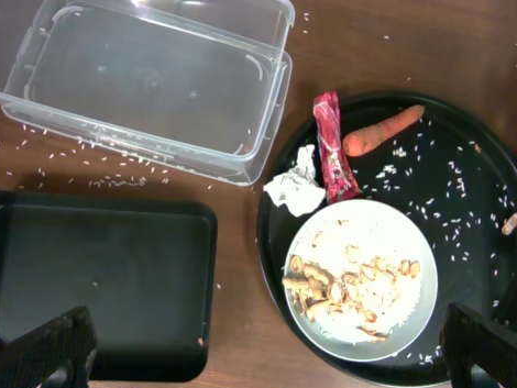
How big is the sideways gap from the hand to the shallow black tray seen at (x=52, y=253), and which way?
Close to 25.0 cm left.
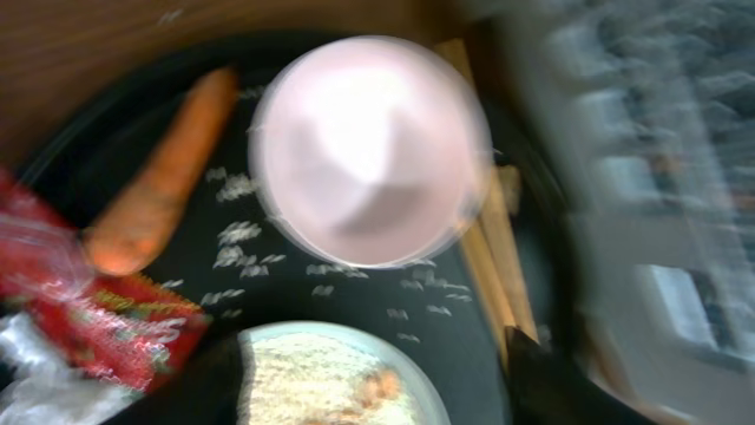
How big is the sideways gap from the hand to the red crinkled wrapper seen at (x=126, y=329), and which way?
Close to 13.0 cm left.
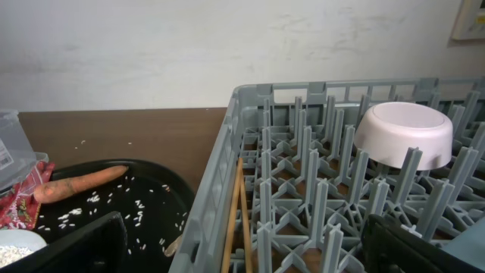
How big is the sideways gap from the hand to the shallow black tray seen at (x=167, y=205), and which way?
Close to 10.3 cm left.
